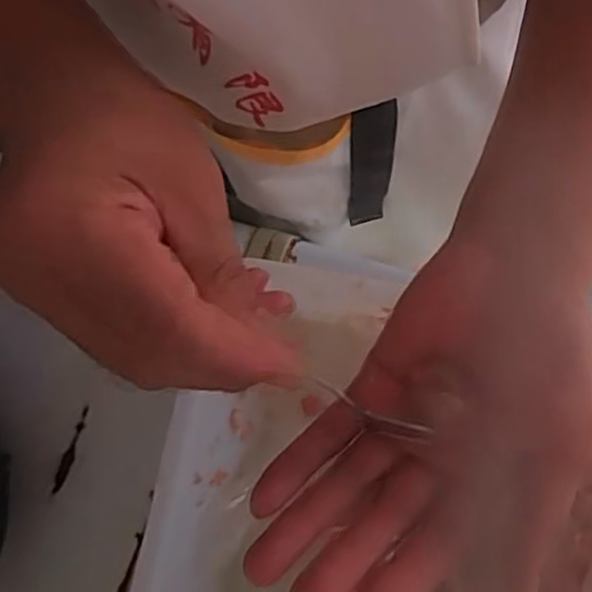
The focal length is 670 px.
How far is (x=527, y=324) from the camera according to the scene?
26.3 centimetres

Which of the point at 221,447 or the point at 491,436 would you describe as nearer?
the point at 491,436

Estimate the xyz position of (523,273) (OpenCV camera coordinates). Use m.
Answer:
(0.096, -0.009, 0.270)

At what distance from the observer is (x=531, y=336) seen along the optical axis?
26.1 centimetres

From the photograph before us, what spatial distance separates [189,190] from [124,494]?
1.314 ft

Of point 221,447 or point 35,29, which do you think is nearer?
point 35,29

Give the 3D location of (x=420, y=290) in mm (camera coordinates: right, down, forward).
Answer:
(57, -3, 294)

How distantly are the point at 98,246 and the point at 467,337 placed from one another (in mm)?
140

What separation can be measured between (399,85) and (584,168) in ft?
0.301

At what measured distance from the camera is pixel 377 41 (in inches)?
9.32

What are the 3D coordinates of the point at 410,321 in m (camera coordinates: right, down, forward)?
(0.052, 0.011, 0.294)

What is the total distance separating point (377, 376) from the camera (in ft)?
0.993

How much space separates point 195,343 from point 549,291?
0.140m

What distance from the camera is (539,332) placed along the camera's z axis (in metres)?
0.262

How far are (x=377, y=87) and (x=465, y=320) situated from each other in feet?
0.335

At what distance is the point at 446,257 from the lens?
0.947 ft

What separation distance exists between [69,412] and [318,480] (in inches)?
14.72

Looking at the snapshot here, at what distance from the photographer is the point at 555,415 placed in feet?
0.842

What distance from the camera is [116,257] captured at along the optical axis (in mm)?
223

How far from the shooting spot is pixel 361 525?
0.276 m
